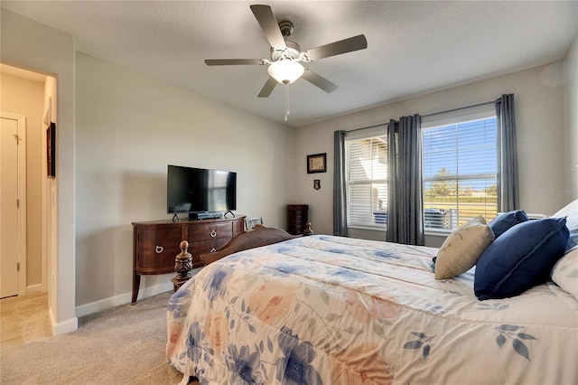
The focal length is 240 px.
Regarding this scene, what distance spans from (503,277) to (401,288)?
1.21 feet

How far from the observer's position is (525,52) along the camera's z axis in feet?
8.01

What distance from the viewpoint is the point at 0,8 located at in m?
1.85

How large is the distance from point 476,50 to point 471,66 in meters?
0.36

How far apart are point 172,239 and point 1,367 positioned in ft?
4.53

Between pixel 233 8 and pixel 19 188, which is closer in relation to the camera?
pixel 233 8

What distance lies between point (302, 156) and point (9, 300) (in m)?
4.49

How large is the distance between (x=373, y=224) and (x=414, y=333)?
3347mm

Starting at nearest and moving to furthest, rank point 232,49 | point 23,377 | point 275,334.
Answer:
point 275,334 < point 23,377 < point 232,49

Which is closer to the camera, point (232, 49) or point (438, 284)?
point (438, 284)

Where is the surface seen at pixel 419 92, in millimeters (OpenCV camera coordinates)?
(1804, -1379, 3385)

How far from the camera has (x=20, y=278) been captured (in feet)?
9.50

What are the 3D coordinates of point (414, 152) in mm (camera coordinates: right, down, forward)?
(1760, -562, 3422)

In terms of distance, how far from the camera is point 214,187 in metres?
3.28

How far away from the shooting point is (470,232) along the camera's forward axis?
1225mm

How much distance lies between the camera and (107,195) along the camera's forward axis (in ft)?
8.71

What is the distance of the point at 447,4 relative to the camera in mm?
1825

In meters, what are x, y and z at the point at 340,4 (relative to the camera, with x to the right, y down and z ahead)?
(0.38, -1.40, 1.83)

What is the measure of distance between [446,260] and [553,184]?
8.35ft

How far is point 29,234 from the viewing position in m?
2.99

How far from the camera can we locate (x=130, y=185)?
2822mm

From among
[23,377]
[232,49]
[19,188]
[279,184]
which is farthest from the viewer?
[279,184]
